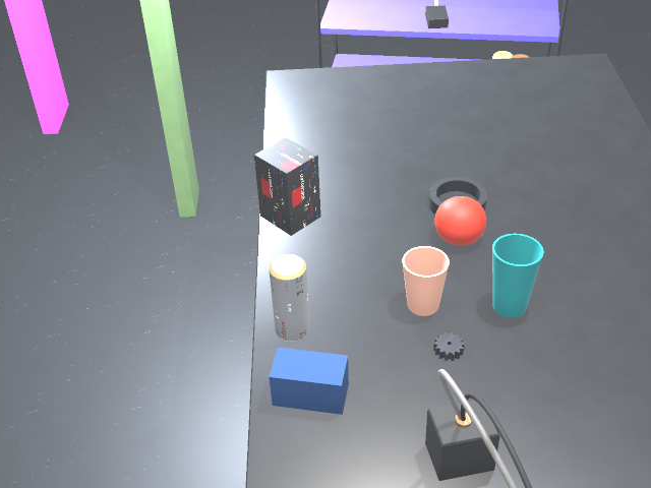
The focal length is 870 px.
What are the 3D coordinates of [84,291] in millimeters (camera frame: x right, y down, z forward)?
(-714, 140, 2549)

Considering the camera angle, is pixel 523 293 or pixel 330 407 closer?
pixel 330 407

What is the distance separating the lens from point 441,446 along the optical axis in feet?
3.464

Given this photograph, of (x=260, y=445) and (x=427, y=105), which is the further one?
(x=427, y=105)

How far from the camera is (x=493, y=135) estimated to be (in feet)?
5.537

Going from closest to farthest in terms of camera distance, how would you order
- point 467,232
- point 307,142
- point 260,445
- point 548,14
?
point 260,445, point 467,232, point 307,142, point 548,14

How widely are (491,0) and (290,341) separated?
58.08 inches

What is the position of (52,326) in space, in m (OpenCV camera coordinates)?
(-0.777, 0.236, 2.441)

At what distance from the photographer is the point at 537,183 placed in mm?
1568

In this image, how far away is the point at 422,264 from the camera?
4.351 ft

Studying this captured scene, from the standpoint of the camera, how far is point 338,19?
7.735 feet

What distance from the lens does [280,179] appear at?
1415mm

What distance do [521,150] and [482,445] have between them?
0.734m

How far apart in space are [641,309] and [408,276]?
1.176 ft

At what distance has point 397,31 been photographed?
229.5cm

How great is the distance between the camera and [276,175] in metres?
1.418

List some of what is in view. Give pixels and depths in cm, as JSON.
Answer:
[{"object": "can", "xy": [290, 297], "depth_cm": 122.9}, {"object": "box", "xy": [288, 185], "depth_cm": 141.1}, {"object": "gear", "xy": [449, 347], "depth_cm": 125.7}, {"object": "block", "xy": [309, 380], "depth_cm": 115.7}]

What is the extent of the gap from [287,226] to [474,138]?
44.4 centimetres
